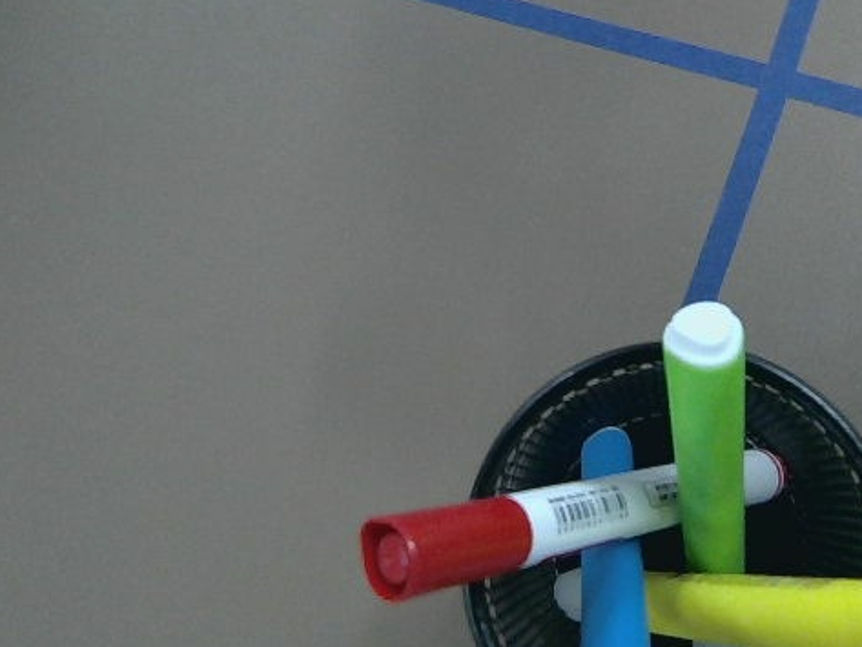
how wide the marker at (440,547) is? Measured across, the marker at (440,547) comes to 1.4cm.
